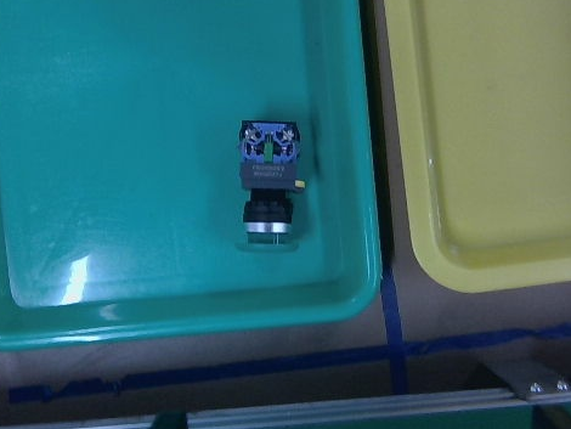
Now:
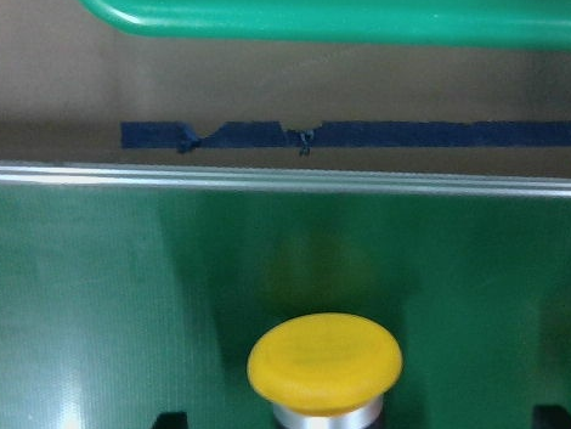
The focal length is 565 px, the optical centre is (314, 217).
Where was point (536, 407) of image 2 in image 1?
on the gripper
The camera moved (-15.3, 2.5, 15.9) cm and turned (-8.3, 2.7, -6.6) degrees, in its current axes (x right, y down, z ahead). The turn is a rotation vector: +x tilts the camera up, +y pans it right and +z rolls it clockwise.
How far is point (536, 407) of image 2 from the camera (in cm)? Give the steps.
Match in image 1: it moves with the camera, so can't triangulate
Estimated depth: about 14.3 cm
